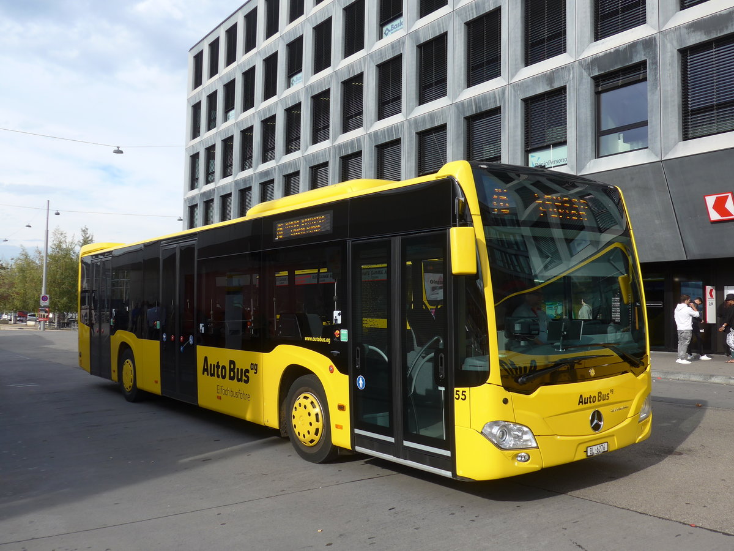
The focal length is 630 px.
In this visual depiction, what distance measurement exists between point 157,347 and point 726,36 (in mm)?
14799

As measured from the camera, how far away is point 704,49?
15.8 meters

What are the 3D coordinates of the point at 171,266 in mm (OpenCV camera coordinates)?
(-3094, -140, 10047)

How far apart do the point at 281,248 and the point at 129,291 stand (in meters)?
5.15

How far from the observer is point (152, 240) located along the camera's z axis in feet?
35.2

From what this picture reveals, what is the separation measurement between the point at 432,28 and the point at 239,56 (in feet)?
50.6

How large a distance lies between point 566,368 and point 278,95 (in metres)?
27.6

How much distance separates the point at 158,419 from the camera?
9.69 m

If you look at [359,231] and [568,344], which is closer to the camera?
[568,344]

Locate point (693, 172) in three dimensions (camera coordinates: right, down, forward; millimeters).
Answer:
(8058, -2530, 15672)

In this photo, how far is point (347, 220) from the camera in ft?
21.4

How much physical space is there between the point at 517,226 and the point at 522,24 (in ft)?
52.9

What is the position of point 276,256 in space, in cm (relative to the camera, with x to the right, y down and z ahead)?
(-108, -22, 757)

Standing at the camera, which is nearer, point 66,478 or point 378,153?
point 66,478

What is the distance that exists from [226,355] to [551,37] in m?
15.2

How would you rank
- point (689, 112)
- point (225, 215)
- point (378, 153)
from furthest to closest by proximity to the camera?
point (225, 215), point (378, 153), point (689, 112)

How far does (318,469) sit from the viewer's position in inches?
254

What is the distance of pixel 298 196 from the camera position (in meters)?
7.65

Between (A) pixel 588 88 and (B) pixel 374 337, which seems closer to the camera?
(B) pixel 374 337

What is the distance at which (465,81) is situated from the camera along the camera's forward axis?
21016mm

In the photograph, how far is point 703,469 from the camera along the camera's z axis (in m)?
6.11

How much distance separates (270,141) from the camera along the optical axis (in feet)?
104

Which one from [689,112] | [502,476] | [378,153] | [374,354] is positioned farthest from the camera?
[378,153]
